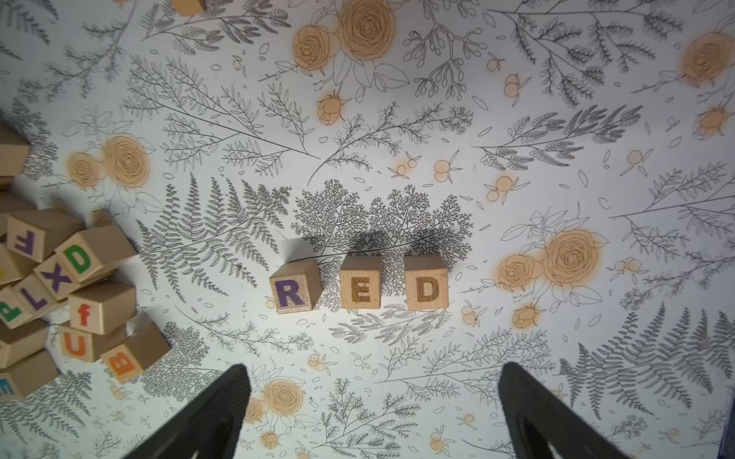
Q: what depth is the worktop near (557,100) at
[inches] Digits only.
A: 6.9
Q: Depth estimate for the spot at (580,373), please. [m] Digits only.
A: 0.220
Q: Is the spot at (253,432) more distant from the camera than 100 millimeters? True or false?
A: True
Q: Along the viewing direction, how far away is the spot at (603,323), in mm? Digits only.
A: 208
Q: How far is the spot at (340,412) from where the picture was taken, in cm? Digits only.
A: 24.9
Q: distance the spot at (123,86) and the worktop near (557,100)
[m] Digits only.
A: 0.318
